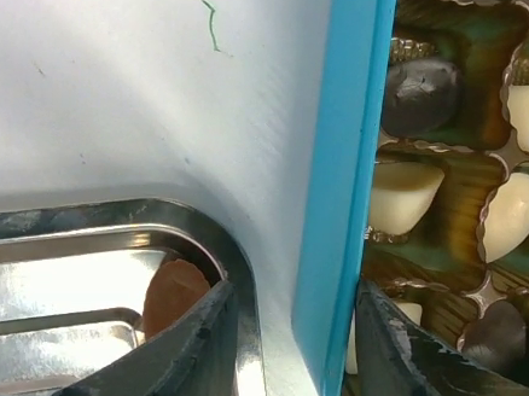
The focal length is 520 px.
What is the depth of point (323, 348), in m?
0.144
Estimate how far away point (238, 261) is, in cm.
18.3
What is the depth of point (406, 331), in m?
0.103
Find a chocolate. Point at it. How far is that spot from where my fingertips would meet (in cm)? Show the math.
Where the fingertips would meet: pixel (294, 290), depth ≈ 14.9 cm
Chocolate: pixel (423, 81), depth ≈ 17.6 cm
Forward = object depth - fingertip depth = 17.6 - 14.9 = 2.7 cm
Right of the fingertips ≈ 4.3 cm
Down from the fingertips ≈ -6.7 cm
Distance = sqrt(forward^2 + right^2 + down^2) = sqrt(2.7^2 + 4.3^2 + (-6.7)^2) = 8.4 cm
